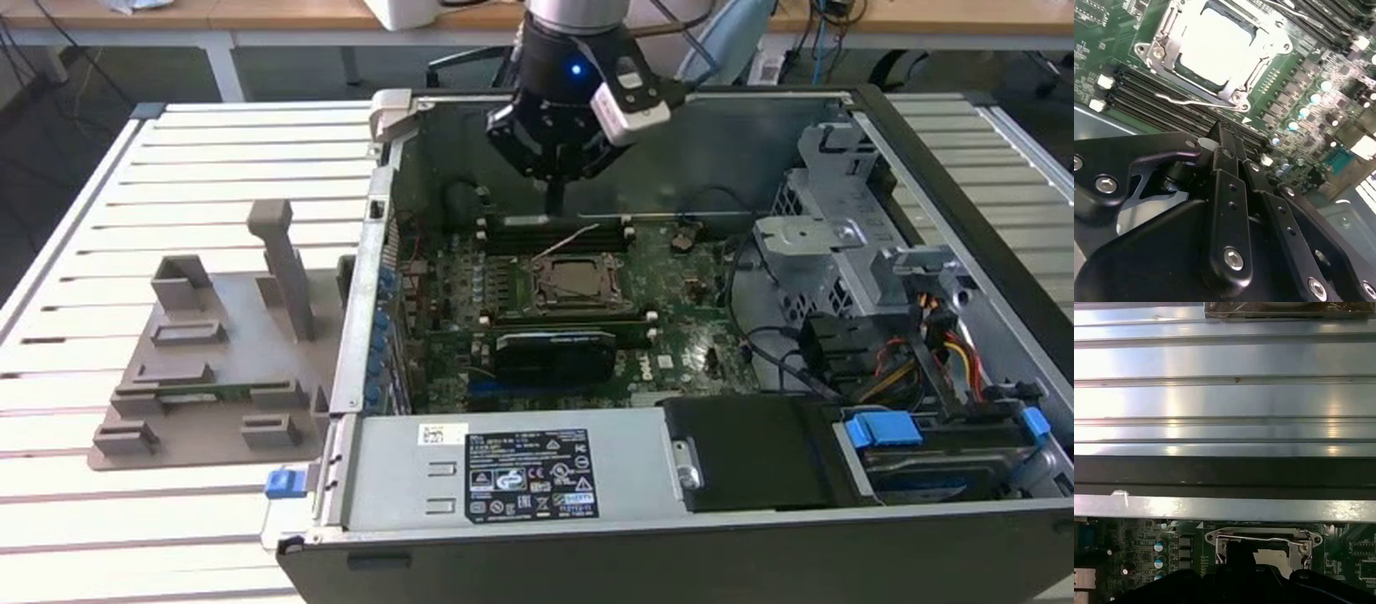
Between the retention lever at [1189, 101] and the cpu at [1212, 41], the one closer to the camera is the cpu.
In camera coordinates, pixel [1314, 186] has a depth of twenty-five centimetres.
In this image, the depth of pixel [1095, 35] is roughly seventeen centimetres.
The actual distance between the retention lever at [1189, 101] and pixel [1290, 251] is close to sixteen centimetres.
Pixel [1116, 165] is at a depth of eight centimetres.
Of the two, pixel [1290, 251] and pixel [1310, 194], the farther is pixel [1310, 194].
